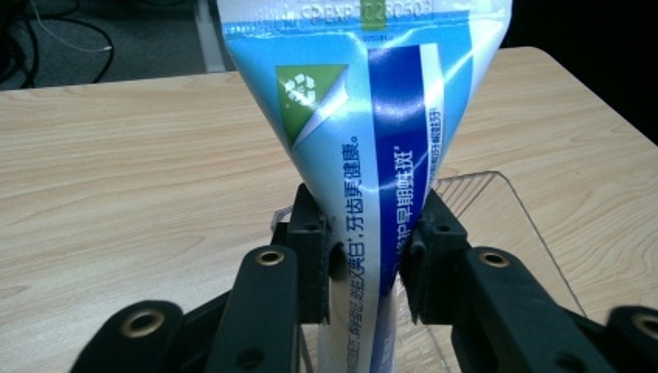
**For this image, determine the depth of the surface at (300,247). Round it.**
0.08 meters from the camera.

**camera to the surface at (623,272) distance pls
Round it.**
The surface at (623,272) sits about 0.28 meters away.

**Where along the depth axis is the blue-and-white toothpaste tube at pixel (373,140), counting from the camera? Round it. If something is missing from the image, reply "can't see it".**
I'd estimate 0.08 meters.

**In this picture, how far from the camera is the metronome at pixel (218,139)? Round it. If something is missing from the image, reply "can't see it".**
can't see it

